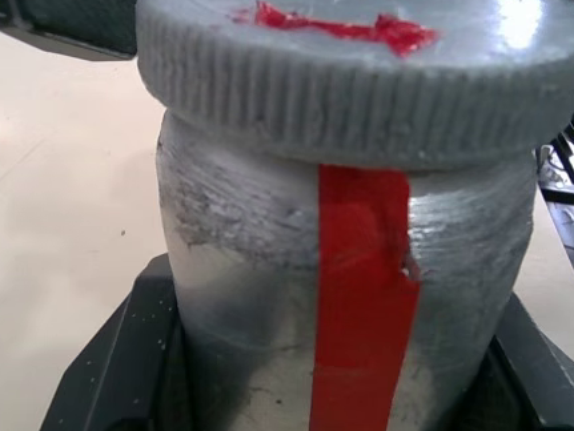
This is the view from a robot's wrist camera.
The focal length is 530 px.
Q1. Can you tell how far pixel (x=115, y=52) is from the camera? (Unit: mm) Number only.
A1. 71

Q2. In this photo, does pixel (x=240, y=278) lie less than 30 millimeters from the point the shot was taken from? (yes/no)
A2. No

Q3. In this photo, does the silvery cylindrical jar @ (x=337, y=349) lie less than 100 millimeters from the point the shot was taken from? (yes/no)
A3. Yes

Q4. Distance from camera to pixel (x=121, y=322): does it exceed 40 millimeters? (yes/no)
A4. Yes

